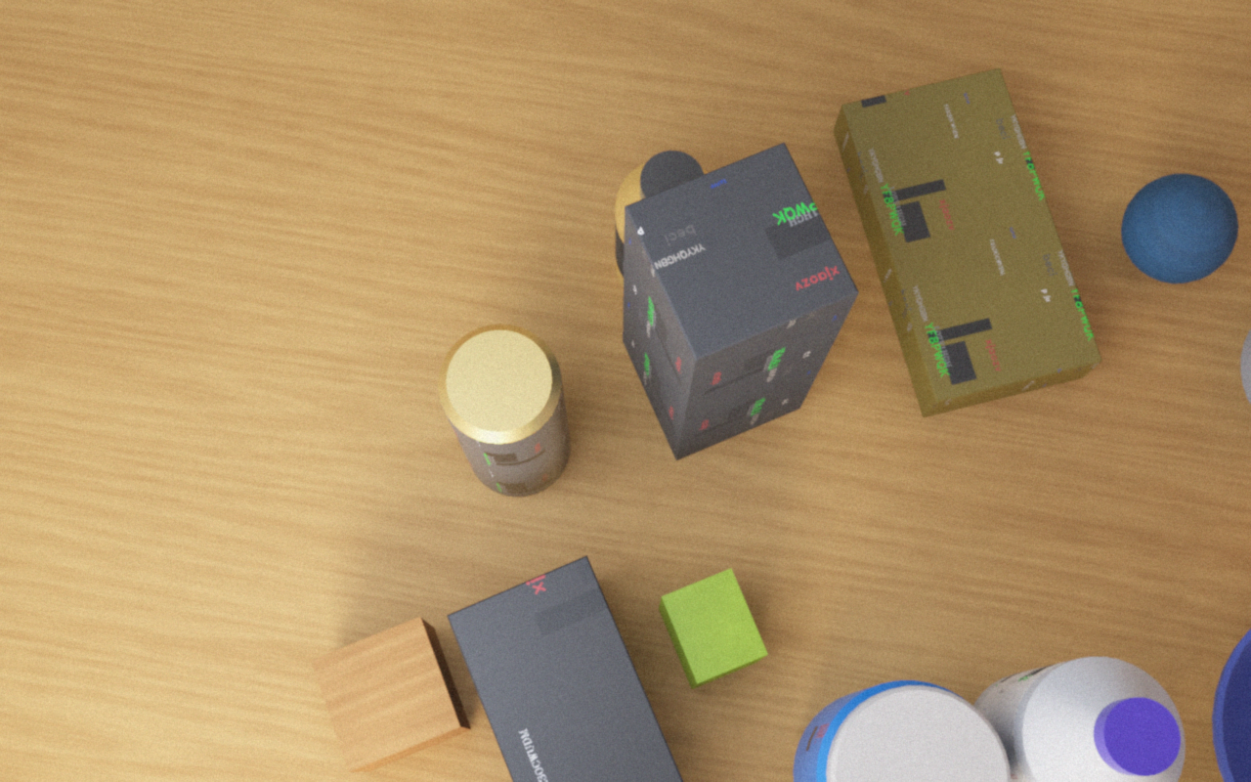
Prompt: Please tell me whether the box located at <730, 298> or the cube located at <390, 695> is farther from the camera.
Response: the cube

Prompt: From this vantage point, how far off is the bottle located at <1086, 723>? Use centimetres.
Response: approx. 58.4 cm

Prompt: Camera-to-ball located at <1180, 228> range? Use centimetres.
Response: approx. 72.0 cm

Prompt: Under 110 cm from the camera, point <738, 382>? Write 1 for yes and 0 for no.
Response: 1

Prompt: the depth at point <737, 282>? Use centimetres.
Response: approx. 56.7 cm

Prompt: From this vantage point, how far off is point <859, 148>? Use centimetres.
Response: approx. 75.1 cm

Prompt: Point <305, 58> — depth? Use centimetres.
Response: approx. 80.0 cm

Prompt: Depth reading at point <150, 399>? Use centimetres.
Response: approx. 75.0 cm

